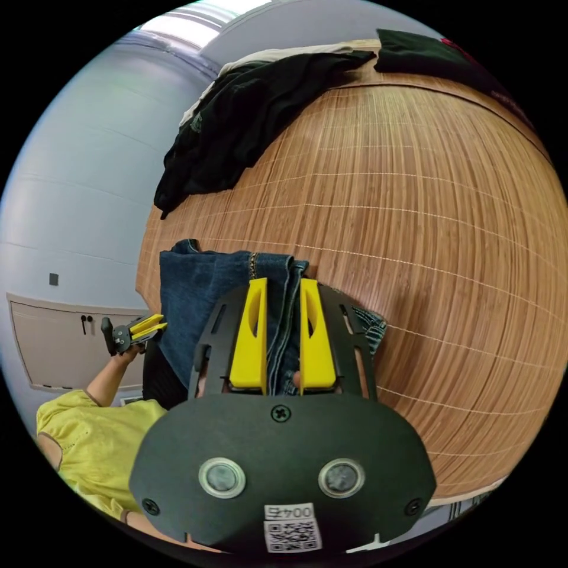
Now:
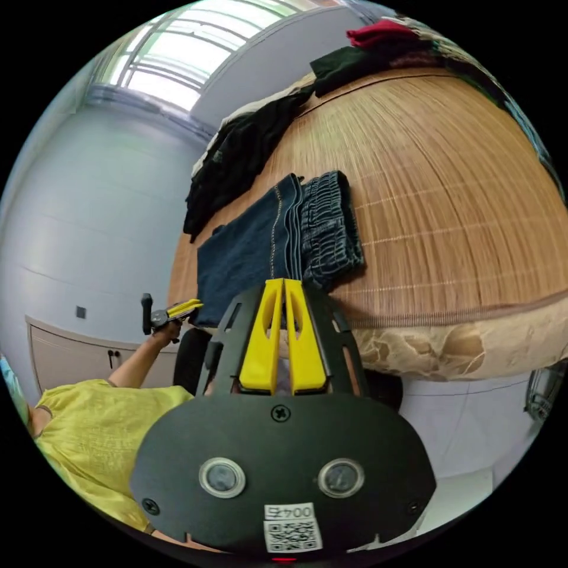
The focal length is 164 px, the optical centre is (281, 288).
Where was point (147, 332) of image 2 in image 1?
[113, 353]
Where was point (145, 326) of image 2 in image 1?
[109, 349]
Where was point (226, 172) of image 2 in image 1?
[204, 150]
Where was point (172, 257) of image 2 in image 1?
[148, 214]
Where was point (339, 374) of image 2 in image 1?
on the gripper
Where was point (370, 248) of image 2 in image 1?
hidden
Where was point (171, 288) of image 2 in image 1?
[140, 262]
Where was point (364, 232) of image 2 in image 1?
hidden
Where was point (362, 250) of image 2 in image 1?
hidden
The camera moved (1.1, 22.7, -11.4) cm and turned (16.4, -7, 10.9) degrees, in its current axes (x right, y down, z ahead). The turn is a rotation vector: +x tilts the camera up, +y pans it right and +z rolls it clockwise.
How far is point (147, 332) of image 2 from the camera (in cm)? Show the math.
Same point in image 1: (113, 353)
Lens distortion: too large to triangulate
Estimated depth ≈ 39.0 cm
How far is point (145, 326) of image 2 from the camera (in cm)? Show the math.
Same point in image 1: (109, 349)
Lens distortion: too large to triangulate
Estimated depth ≈ 38.5 cm
